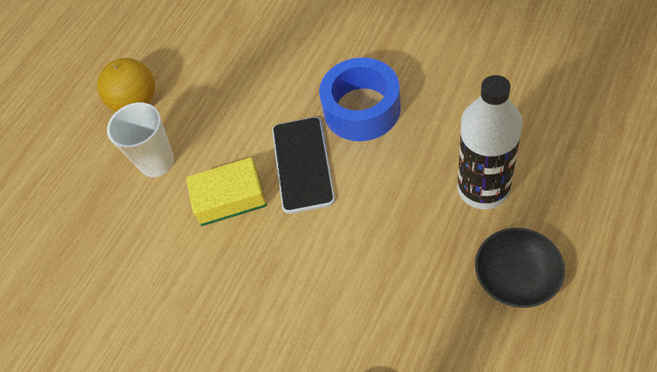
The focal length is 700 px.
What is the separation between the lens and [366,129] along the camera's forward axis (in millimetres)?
945

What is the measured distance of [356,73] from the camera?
98.6 centimetres

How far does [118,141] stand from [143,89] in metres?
0.103

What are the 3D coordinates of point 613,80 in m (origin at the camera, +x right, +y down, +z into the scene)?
(0.394, -0.145, 0.966)

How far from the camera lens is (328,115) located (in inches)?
37.51

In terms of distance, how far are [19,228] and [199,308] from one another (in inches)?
11.76

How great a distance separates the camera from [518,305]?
793mm

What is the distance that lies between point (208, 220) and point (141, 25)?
0.405 m

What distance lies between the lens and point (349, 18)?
109.0 centimetres

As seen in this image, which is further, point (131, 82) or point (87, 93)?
point (87, 93)

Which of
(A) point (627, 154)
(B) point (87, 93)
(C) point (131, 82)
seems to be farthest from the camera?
(B) point (87, 93)

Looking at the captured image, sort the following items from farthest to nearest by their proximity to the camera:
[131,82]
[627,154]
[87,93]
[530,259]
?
1. [87,93]
2. [131,82]
3. [627,154]
4. [530,259]

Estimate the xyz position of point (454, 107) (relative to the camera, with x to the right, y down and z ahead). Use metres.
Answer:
(0.176, -0.110, 0.977)

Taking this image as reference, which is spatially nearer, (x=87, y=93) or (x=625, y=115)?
(x=625, y=115)

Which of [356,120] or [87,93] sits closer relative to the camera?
[356,120]

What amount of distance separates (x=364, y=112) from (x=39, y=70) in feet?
1.809

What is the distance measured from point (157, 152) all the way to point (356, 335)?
0.360 meters

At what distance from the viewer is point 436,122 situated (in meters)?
0.968

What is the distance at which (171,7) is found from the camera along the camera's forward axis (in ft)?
3.788

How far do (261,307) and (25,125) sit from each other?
493 mm

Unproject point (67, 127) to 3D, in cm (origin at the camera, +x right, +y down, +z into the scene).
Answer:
(-39.3, -8.8, 104.9)

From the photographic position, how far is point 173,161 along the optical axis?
0.987m

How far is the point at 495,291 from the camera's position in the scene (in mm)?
820
